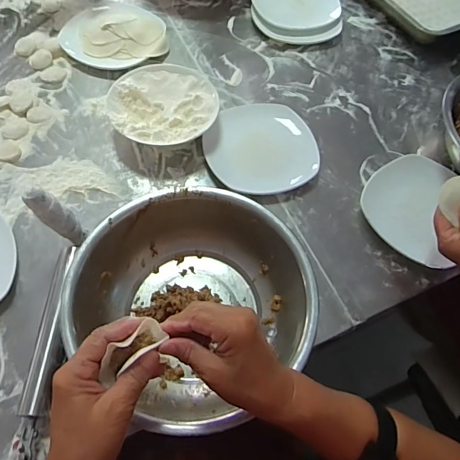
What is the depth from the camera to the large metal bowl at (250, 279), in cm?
49.4
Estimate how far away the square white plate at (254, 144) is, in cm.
65.2
